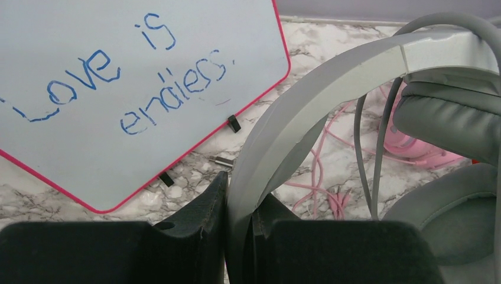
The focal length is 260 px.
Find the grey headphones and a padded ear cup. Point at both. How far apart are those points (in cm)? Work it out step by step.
Grey headphones: pixel (446, 62), depth ~ 8.0 cm
Padded ear cup: pixel (446, 115), depth ~ 10.5 cm
Offset in the image plane ~ 2.3 cm
Depth offset = 10.5 - 8.0 = 2.5 cm
Distance = sqrt(offset in the image plane**2 + depth offset**2) = sqrt(2.3**2 + 2.5**2) = 3.4 cm
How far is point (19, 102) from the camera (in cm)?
28.0
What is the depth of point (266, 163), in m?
0.085
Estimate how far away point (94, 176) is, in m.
0.364
